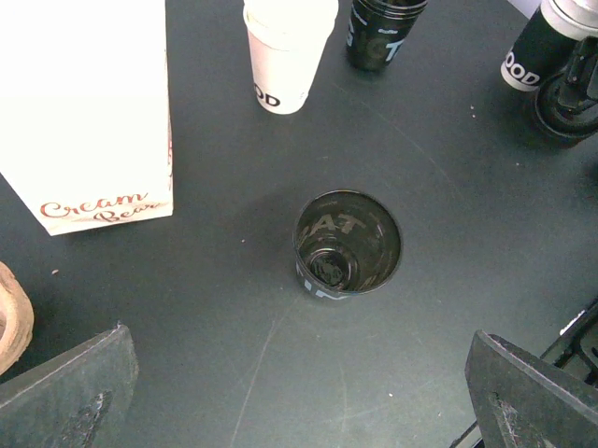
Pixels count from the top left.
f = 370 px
Who's closer to the camera, point (576, 192) or point (50, 148)? Going with point (50, 148).
Distance between point (576, 192) and point (16, 434) please
A rough figure will do. Just about 22 inches.
Identify the one closer to the camera: the cup at (348, 243) or point (48, 82). Point (48, 82) is closer.
Which is farther out, point (219, 185) or point (92, 80)? Point (219, 185), by depth.
If I'm looking through this camera, how far away is point (16, 434)? A rough figure will do. Looks like 2 inches.
Distance of the cup at (348, 243) relative to point (50, 148)? A rough figure will do. Best guess: 10 inches.
